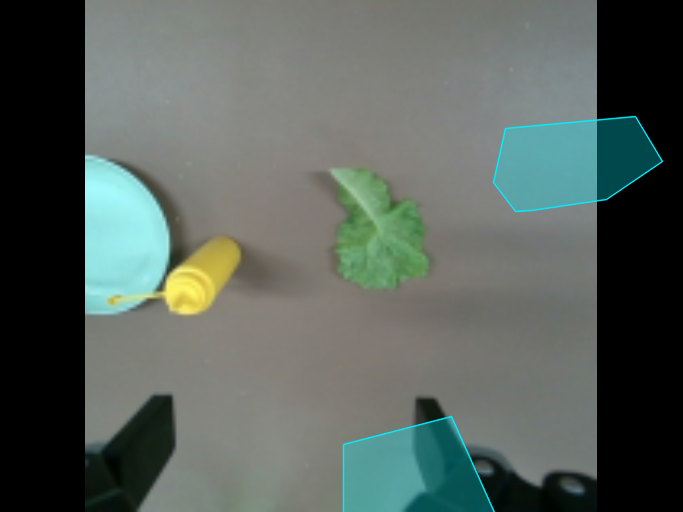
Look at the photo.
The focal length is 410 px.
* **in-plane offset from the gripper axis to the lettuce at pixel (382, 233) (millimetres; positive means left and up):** (-82, 50)
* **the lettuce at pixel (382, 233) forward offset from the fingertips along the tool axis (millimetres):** 339
